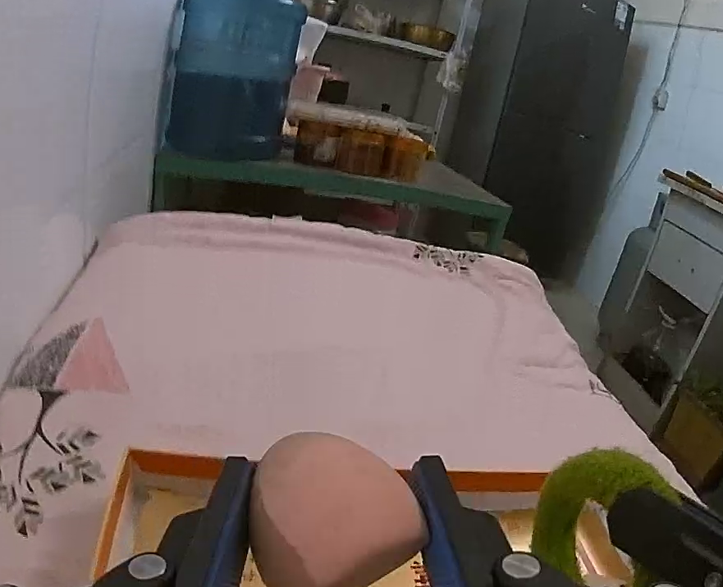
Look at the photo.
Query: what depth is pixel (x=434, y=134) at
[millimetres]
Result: 2131 millimetres or so.
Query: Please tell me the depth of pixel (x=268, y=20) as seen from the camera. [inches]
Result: Its depth is about 36.2 inches.
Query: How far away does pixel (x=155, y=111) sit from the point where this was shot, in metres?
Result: It's 0.839 metres away.
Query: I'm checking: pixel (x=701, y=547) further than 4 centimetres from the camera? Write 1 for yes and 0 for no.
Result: 1
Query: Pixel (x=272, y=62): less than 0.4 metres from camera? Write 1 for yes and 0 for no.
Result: 0
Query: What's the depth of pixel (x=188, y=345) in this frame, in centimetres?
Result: Somewhere near 36.3 centimetres.
